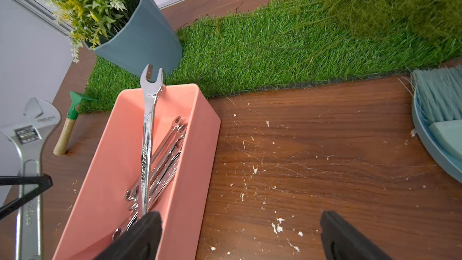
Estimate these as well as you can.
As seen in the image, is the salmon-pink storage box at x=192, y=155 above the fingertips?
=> yes
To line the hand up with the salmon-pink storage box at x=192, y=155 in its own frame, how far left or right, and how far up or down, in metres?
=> left 0.048 metres and down 0.043 metres
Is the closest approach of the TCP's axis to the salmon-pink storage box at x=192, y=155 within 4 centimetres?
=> no
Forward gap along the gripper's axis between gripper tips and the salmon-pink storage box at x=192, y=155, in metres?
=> roughly 0.114 metres
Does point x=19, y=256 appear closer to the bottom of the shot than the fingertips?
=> yes
